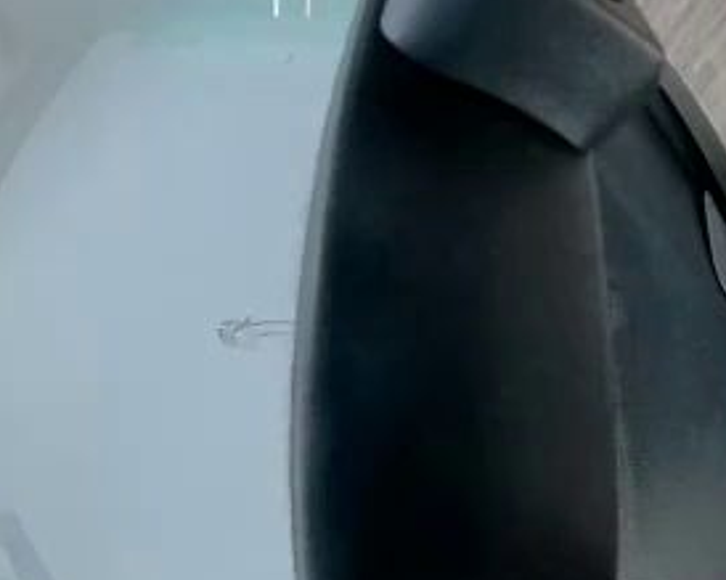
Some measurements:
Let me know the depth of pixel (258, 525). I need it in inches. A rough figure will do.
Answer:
roughly 33 in
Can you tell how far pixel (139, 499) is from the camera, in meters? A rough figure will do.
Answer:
roughly 0.87 m
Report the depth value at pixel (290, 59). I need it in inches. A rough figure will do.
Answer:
roughly 67 in
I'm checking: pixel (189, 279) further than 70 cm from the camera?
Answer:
yes
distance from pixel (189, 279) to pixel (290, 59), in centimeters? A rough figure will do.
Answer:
roughly 107 cm
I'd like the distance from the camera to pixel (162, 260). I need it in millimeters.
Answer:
roughly 1166 mm
